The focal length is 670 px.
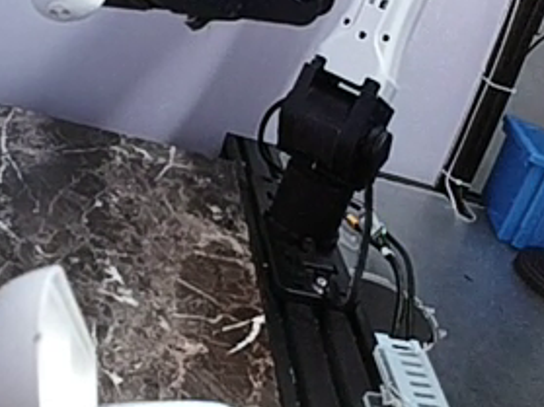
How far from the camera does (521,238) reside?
742 millimetres

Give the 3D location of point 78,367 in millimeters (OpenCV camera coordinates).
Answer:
(-26, 23, 88)

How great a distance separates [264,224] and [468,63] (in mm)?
363

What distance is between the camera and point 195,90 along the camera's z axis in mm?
742

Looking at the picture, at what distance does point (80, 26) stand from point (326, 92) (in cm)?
32.5

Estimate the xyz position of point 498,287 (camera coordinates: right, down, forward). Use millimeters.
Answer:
(228, 84, 645)

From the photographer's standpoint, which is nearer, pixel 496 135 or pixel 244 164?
pixel 244 164

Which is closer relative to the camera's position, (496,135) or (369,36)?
(369,36)

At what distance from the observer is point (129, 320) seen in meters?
0.413

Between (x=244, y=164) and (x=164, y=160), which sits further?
(x=244, y=164)

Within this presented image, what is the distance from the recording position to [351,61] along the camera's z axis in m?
0.503

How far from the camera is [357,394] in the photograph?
1.396 ft

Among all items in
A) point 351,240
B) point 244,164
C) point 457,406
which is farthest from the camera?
point 244,164

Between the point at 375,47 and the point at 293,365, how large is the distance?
24.0cm

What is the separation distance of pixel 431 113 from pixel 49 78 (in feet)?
1.484

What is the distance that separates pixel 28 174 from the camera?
52.8cm

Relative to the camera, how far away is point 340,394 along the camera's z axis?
0.428m

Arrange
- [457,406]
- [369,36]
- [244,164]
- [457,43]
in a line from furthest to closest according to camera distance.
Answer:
[457,43], [244,164], [369,36], [457,406]

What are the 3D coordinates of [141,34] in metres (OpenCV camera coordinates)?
(-0.140, -0.185, 0.703)

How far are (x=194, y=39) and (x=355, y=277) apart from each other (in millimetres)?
331

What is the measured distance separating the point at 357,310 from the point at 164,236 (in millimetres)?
162

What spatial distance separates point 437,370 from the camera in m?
0.480

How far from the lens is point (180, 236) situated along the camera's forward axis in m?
0.527
